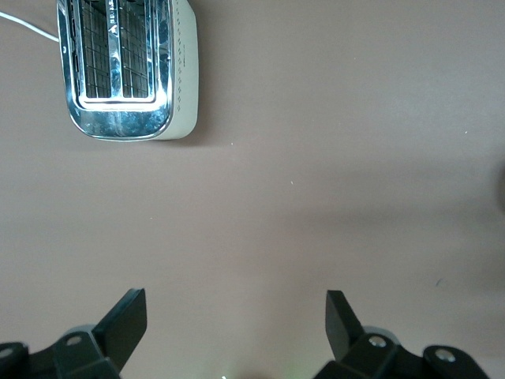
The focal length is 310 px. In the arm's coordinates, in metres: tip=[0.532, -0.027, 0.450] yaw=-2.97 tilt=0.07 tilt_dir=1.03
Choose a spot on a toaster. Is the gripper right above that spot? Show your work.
Toaster: at (129, 51)
Where the gripper would land: (260, 192)
Offset right in the picture ≈ -0.178 m
Offset up in the picture ≈ 0.226 m
Picture right, in the arm's axes = (cos(yaw), sin(yaw)) = (cos(-2.97), sin(-2.97)) = (-0.985, -0.171)
Picture up, in the arm's axes = (-sin(yaw), cos(yaw)) = (0.171, -0.985)
Move = offset right · picture right + offset up · picture up = -0.178 · (-0.985, -0.171) + 0.226 · (0.171, -0.985) = (0.214, -0.192) m
New position = tip + move = (0.532, -0.027) + (0.214, -0.192) = (0.746, -0.219) m
Distance to move = √(0.214² + (-0.192)²) = 0.288 m
Lined up (within 0.02 m)? 0.288 ≥ 0.02, so no
